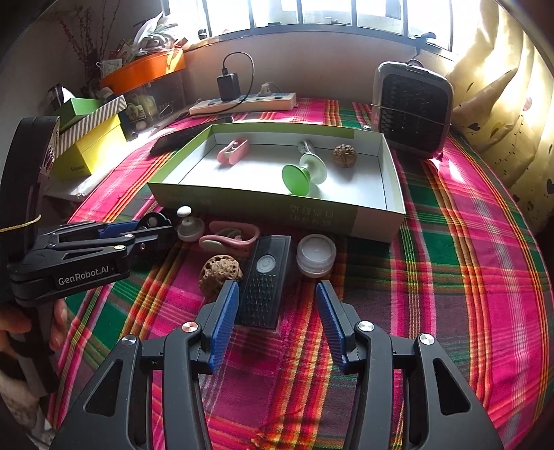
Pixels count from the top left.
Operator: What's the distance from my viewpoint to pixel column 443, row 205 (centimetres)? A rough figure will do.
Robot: ~19 cm
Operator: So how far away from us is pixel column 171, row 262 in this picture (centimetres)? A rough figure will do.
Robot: ~17 cm
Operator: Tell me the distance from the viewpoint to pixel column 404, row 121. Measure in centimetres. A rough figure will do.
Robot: ~22 cm
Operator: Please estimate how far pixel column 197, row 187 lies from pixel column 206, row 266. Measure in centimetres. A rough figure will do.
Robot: ~7 cm
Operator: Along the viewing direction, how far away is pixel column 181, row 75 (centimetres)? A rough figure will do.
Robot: ~49 cm
